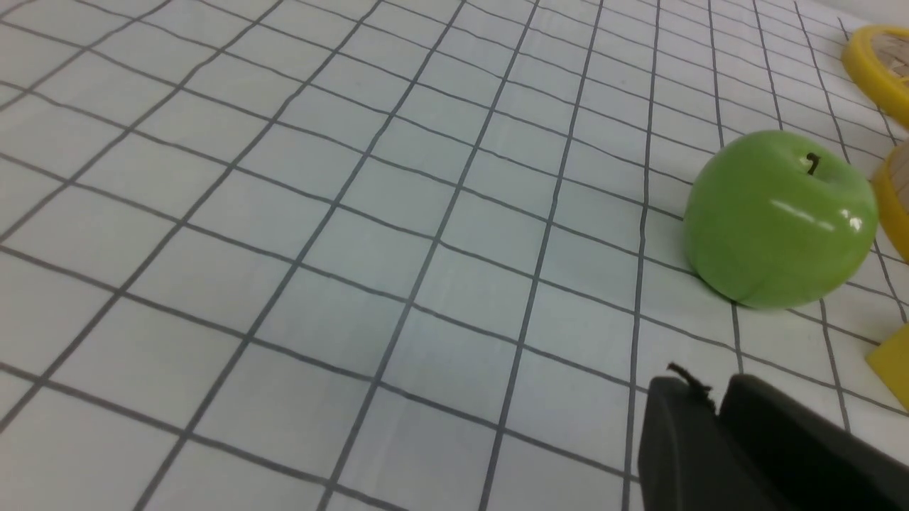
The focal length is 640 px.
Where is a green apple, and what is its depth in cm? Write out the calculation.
Pixel: (781, 211)
Edge pixels: (727, 296), (826, 150)
Size in the image = sqrt((826 - 727)^2 + (296 - 150)^2) = 176 px
Real size ≈ 7.8 cm
Depth = focal length * real size / size in the image = 640 * 7.8 / 176 = 28.4 cm
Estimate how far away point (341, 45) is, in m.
0.377
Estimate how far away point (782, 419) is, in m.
0.099
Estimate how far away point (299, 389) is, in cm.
22.4
